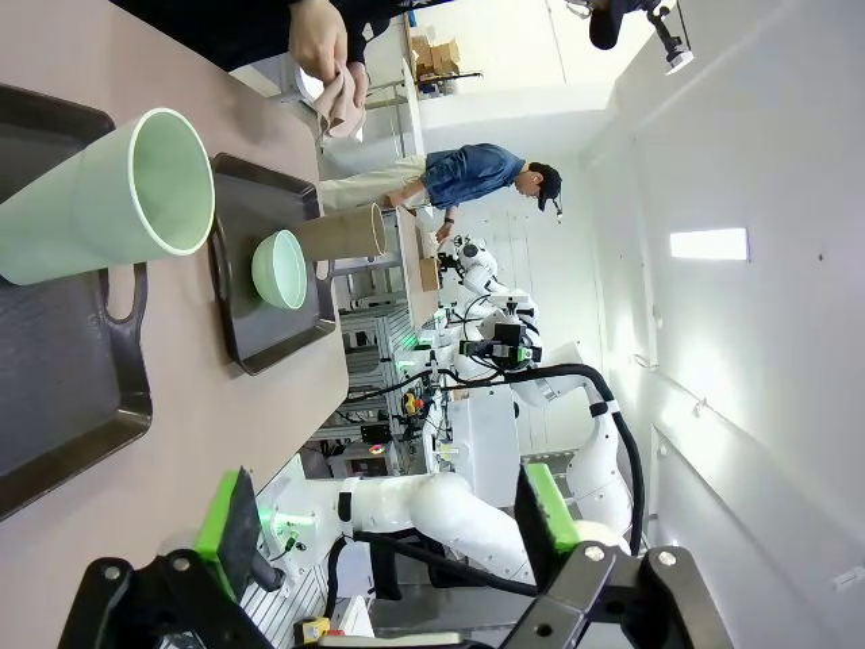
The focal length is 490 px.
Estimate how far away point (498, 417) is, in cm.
270.1
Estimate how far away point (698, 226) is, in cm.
289.5
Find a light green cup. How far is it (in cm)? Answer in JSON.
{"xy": [130, 202], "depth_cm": 21.1}
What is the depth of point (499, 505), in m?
2.539
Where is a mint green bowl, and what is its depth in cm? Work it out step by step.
Location: (277, 260)
Edges: (279, 231), (279, 307)
Size in the image = 307 - 231 = 76 px
True size ~ 10.5 cm
Distance from the camera = focal length * true size / size in the image = 490 * 10.5 / 76 = 67.7 cm
